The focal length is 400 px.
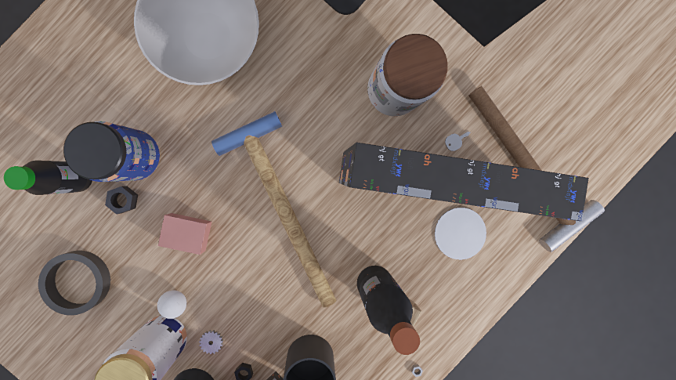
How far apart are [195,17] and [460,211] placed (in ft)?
1.740

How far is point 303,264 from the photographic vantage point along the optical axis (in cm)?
63.6

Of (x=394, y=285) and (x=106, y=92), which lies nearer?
(x=394, y=285)

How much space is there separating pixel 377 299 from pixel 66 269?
1.637ft

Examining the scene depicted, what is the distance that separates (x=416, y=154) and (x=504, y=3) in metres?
0.215

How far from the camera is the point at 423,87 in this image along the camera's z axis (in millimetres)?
510

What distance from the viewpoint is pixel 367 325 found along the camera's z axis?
0.667m

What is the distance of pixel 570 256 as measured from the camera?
5.254 ft

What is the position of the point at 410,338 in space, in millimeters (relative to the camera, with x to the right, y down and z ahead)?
(79, 162, 435)

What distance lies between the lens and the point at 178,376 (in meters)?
0.638

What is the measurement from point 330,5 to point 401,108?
8.54 inches

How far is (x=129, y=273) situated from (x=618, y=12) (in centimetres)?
91.7

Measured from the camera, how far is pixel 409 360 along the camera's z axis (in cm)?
67.4

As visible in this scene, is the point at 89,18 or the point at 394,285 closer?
the point at 394,285

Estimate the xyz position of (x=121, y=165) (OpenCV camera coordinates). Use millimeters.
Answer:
(-285, -32, 522)

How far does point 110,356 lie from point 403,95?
0.507 meters

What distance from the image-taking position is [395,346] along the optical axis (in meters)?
0.434

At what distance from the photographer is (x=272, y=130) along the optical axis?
630 millimetres

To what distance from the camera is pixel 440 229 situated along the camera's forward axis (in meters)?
0.664

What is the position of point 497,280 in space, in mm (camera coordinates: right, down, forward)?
(270, 152, 677)
